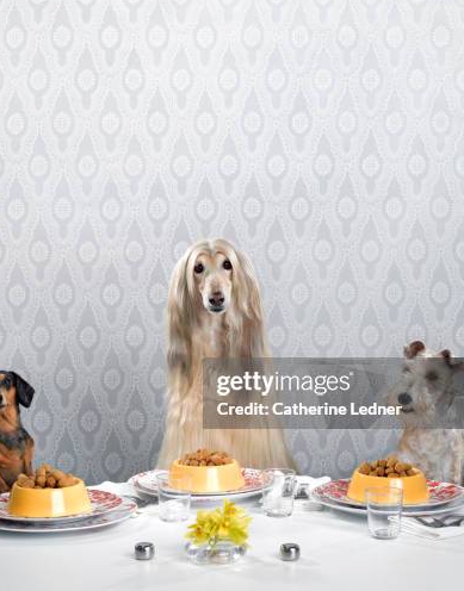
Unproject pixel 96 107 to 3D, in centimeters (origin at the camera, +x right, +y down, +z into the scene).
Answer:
(-53, -73, 320)

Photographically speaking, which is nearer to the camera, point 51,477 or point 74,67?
point 51,477

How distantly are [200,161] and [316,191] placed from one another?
463mm

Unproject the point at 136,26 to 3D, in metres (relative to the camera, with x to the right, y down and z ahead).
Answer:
(-0.37, -1.05, 3.18)

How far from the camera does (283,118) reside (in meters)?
3.19

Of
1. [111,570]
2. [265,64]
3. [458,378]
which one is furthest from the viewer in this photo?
[265,64]

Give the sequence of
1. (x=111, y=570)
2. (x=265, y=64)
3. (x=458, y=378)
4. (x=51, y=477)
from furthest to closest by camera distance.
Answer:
(x=265, y=64), (x=458, y=378), (x=51, y=477), (x=111, y=570)

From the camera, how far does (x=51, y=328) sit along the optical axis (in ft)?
10.7

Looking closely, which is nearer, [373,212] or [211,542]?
[211,542]

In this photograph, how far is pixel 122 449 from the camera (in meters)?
3.26

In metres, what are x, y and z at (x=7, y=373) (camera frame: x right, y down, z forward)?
(-0.67, 0.23, 2.45)

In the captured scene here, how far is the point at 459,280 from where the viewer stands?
3.22 metres

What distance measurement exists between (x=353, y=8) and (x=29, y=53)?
50.2 inches

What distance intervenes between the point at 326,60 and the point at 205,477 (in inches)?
77.2

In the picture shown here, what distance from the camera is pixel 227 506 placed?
1396mm

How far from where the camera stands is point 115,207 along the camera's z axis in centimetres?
322

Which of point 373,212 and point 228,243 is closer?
point 228,243

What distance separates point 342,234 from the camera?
321 centimetres

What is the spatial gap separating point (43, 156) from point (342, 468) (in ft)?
5.58

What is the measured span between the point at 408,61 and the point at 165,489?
2144 mm

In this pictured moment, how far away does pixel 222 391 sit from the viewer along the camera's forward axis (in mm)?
2462

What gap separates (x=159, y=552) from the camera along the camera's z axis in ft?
4.75

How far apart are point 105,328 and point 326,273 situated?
2.91 ft
